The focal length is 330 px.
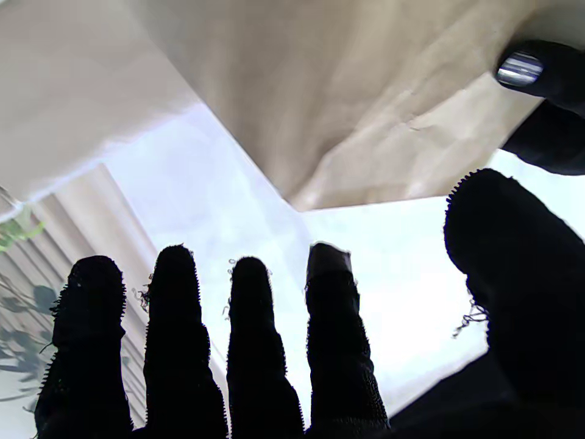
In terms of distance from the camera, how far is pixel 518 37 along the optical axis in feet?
0.515

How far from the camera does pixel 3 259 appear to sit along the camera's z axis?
43.6 cm

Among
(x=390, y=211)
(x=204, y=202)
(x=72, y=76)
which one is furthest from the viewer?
(x=390, y=211)

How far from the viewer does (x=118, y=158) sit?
0.448 metres

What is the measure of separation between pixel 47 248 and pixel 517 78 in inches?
21.95

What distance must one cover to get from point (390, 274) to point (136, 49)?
0.583 m

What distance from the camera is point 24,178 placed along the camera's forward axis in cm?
41.2

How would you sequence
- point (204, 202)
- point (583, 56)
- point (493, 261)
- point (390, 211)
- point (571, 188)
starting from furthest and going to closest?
1. point (571, 188)
2. point (390, 211)
3. point (204, 202)
4. point (583, 56)
5. point (493, 261)

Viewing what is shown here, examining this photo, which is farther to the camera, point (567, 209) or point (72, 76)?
point (567, 209)

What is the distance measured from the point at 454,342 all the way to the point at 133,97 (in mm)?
862

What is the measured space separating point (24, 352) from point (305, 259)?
1.588ft

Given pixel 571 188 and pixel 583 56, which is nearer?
pixel 583 56

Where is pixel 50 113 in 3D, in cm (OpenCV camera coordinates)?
(-31.6, -13.9, 40.3)

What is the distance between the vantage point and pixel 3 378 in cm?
48.4

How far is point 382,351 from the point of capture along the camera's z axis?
2.462ft

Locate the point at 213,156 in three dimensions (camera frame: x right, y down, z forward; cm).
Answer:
(-11.9, -9.4, 48.8)

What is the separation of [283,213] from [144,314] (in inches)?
11.18

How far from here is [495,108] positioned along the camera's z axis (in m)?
0.177

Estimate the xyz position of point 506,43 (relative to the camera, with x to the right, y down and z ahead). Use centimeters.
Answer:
(9.4, -7.8, 15.7)

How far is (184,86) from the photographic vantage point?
1.468ft

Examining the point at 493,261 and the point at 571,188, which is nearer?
the point at 493,261

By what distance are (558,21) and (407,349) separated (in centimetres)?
74.5

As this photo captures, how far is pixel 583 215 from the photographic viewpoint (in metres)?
0.933
